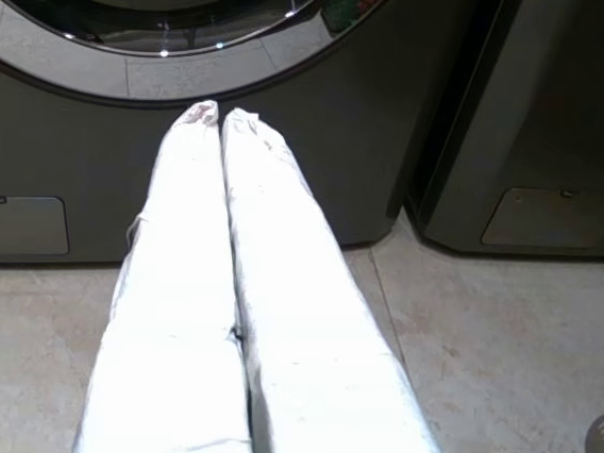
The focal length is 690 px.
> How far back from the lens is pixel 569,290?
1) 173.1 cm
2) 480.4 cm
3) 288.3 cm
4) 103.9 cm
4)
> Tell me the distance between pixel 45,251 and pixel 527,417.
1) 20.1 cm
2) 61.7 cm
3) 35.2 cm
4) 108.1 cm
2)
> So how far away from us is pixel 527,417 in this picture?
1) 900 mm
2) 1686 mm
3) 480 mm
1)
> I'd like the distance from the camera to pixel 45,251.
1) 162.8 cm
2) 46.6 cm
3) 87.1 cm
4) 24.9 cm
3)
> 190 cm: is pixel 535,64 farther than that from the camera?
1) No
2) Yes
1)
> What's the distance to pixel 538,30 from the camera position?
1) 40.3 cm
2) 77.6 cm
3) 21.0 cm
2)
